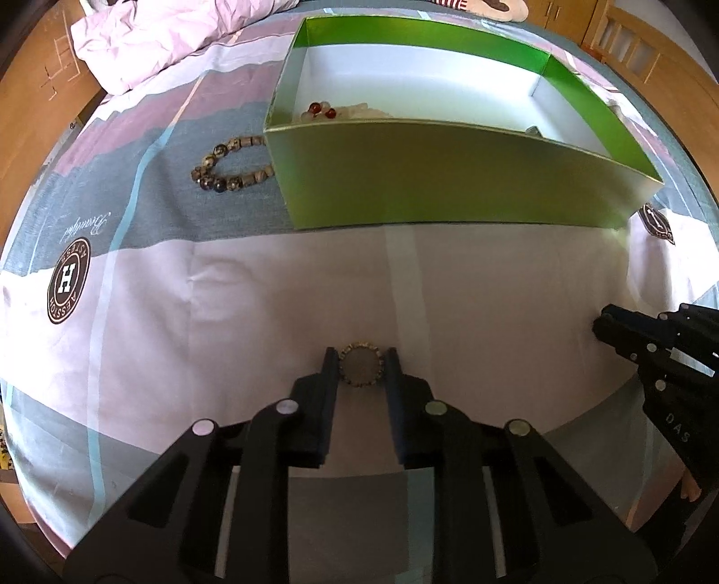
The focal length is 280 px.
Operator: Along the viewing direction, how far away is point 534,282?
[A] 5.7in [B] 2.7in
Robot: [A]
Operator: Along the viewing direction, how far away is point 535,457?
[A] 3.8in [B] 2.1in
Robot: [B]
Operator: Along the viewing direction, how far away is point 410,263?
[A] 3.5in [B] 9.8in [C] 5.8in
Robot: [C]
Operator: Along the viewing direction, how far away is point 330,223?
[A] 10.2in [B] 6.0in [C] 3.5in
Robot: [B]
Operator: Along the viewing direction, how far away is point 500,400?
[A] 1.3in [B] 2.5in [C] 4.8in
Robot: [C]
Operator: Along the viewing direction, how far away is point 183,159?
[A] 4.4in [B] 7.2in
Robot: [B]
